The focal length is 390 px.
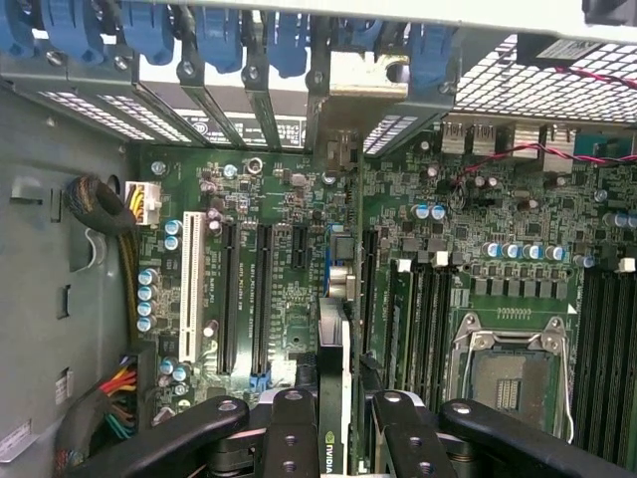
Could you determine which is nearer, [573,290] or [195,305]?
[195,305]

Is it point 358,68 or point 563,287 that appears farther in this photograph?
point 563,287

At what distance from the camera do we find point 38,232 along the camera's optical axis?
153 millimetres

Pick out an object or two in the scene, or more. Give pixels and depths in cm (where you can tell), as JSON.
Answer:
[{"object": "gpu", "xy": [332, 378]}, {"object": "empty CPU socket", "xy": [508, 374], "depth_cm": 24.4}, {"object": "motherboard", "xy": [289, 199], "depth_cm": 23.3}]

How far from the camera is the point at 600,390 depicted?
247mm

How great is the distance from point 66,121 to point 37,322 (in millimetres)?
84

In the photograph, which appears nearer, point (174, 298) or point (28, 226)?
point (28, 226)

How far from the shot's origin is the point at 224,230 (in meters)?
0.227

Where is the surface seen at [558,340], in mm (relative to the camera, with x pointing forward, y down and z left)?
(243, 61, -151)

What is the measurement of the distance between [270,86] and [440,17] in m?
0.059

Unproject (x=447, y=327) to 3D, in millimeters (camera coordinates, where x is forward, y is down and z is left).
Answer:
(241, 51, -80)

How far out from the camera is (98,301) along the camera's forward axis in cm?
20.1

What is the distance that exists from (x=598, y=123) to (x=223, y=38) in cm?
19.8

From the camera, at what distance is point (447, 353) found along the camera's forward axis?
0.792 ft

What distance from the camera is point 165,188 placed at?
22.9 cm

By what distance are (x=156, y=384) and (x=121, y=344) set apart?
0.103ft

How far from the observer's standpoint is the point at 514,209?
0.788 ft

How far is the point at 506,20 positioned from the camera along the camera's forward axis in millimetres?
85
